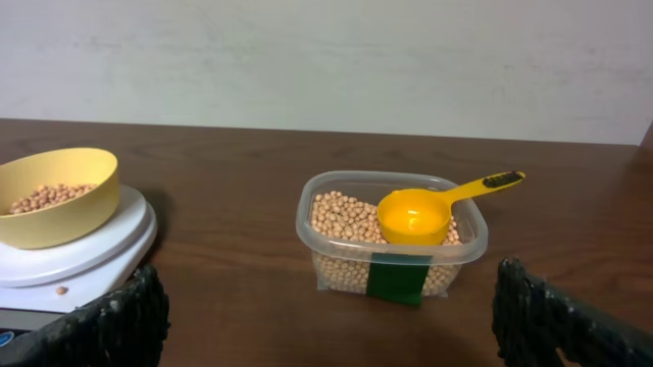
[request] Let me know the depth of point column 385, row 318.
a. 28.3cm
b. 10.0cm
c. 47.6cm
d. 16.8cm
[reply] a
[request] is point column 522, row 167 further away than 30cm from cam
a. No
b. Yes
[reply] b
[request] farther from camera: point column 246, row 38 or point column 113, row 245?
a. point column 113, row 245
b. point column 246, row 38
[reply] b
